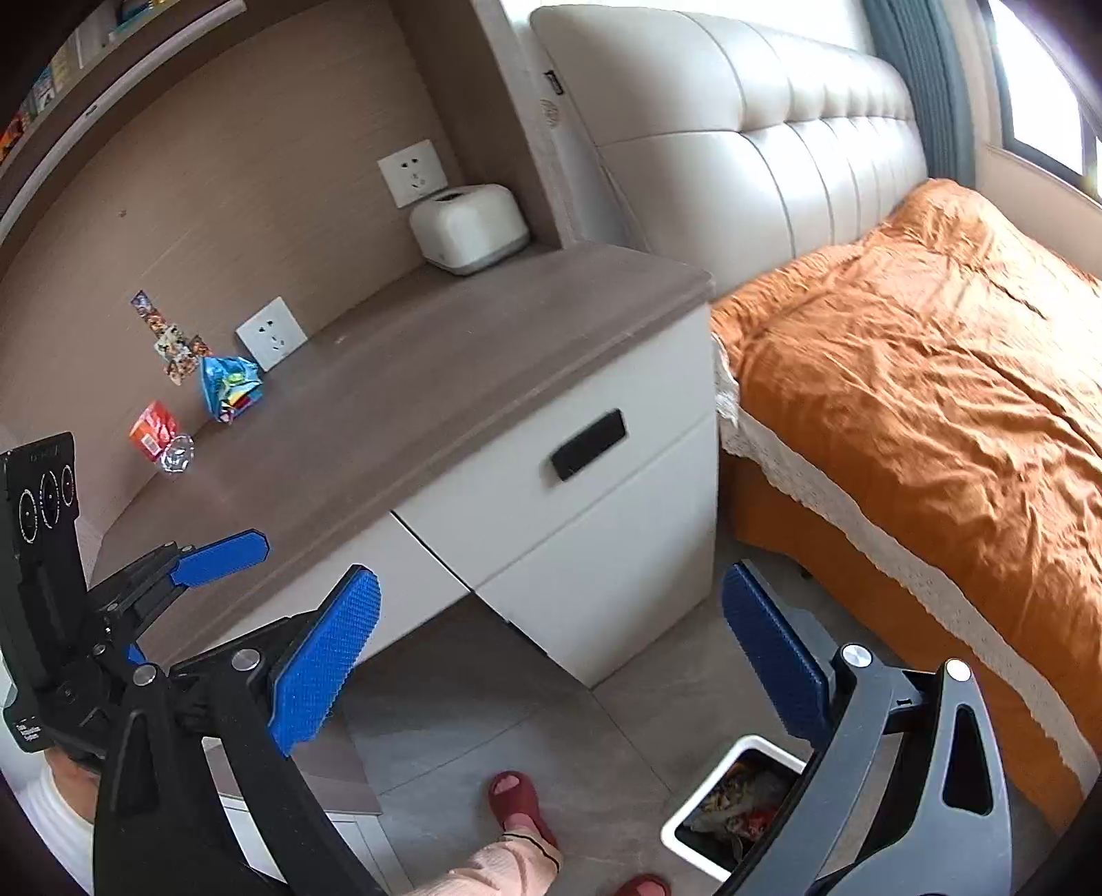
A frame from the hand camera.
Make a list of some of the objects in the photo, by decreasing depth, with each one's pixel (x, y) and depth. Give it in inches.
red slipper: [523, 798]; 26.1 in
white wall socket: [272, 333]; 20.1 in
white wall socket: [415, 172]; 19.6 in
white tissue box: [467, 230]; 17.3 in
blue snack bag: [230, 385]; 17.2 in

